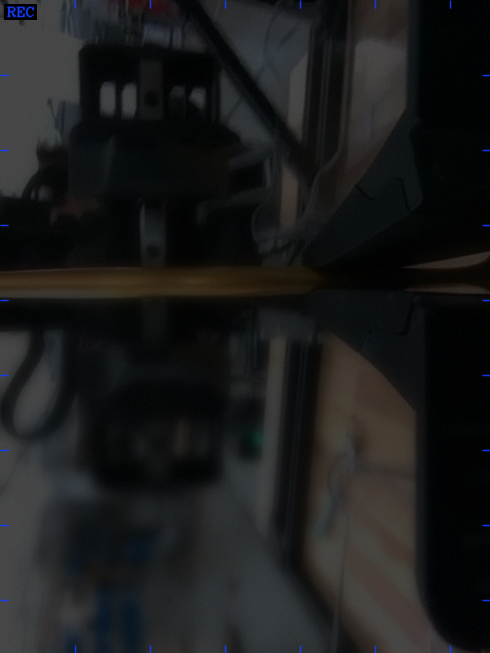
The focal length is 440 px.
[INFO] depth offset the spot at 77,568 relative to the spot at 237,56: 4280 mm
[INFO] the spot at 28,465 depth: 4868 mm
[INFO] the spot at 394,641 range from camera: 394 mm
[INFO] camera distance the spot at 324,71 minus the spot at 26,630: -4011 mm
